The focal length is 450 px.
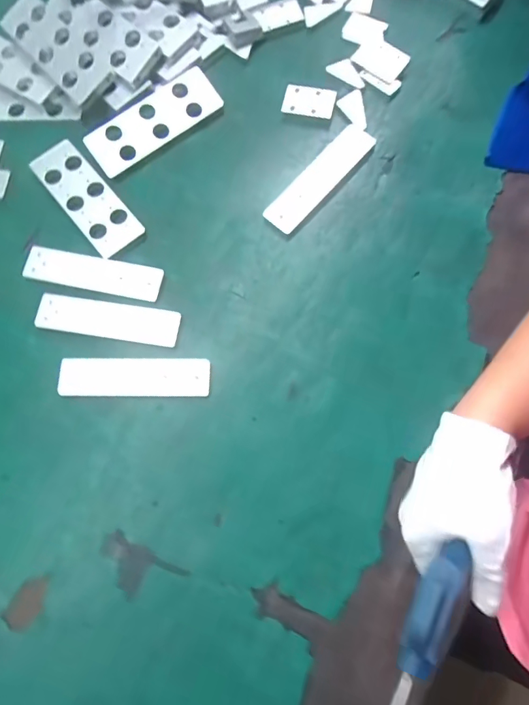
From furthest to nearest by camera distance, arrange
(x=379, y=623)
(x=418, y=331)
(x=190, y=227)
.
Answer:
(x=190, y=227)
(x=418, y=331)
(x=379, y=623)

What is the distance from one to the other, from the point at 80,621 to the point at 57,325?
0.294 m

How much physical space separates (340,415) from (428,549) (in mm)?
176

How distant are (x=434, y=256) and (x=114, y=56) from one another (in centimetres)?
44.5

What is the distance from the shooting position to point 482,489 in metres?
0.279

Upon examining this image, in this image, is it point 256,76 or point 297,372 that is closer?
point 297,372

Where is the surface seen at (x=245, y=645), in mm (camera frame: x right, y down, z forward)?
(-17, 267, 398)

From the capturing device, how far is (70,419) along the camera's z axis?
463 millimetres

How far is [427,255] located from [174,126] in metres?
0.336

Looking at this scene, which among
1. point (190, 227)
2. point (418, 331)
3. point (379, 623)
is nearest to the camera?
point (379, 623)

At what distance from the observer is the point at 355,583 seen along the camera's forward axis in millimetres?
404

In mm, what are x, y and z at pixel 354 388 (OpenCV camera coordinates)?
(92, 37, 459)

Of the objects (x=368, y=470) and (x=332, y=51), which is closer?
(x=368, y=470)

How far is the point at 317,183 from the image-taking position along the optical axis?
51.6 centimetres

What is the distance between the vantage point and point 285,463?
17.45 inches

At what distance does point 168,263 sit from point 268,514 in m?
0.291

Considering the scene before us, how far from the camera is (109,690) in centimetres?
39.3

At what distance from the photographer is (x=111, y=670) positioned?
1.302ft

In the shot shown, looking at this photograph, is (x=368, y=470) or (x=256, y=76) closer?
(x=368, y=470)

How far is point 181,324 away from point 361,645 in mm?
353

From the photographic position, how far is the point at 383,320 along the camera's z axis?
0.489 meters

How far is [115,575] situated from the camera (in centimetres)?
42.2

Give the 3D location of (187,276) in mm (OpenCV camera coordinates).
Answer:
(-87, -85, 507)
